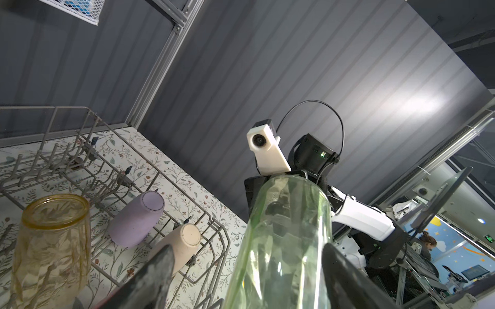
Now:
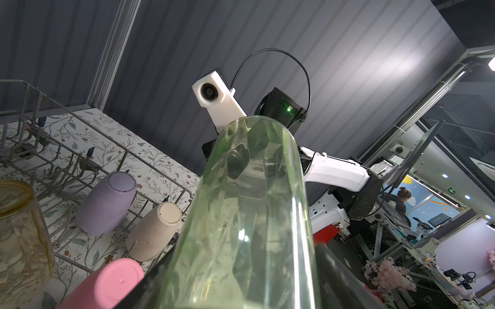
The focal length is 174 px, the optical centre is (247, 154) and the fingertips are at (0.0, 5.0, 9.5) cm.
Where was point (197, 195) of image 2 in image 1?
[244, 240]
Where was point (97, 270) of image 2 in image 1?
[121, 282]
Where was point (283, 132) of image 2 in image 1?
[319, 197]
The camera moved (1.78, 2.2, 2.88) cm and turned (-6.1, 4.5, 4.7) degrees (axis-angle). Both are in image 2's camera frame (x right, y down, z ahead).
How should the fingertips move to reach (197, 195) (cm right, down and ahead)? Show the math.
Same point in image 1: (244, 240)
Lens distortion: small
Corrected for the turn = (244, 240) rotated by (6.1, -4.5, -4.7) degrees = (237, 219)
Shift in x = 237 − 197 = 40 px
Pixels from centre = 237 − 247 = -10 px
Depth = (focal length × move right − pixels from centre × move ahead) ÷ shift = (174 × 1.78 − (-10) × 2.88) ÷ 40 = (309.72 − (-28.8)) ÷ 40 = 338.52 ÷ 40 = 8.5 cm
Right of the camera = (x − centre x) × depth ÷ focal length = (197 − 247) × 8.5 ÷ 174 = -2.4 cm
Down from the camera = (y − centre y) × depth ÷ focal length = (195 − 154) × 8.5 ÷ 174 = 2.0 cm
Offset = (right, down, depth) − fingertips = (-2.4, 2.0, 8.5) − (0.0, 5.0, 9.5) = (-2.4, -3.0, -1.0) cm
Is that point where the fingertips would close? no
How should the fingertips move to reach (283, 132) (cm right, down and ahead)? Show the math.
Same point in image 1: (319, 197)
Lens distortion: small, but non-square pixels can throw off triangulation
Estimated depth ≈ 11.9 cm
Right of the camera = (x − centre x) × depth ÷ focal length = (283 − 247) × 11.9 ÷ 174 = 2.5 cm
Down from the camera = (y − centre y) × depth ÷ focal length = (132 − 154) × 11.9 ÷ 174 = -1.5 cm
Offset = (right, down, depth) − fingertips = (2.5, -1.5, 11.9) − (0.0, 5.0, 9.5) = (2.5, -6.5, 2.4) cm
Is that point where the fingertips would close? no
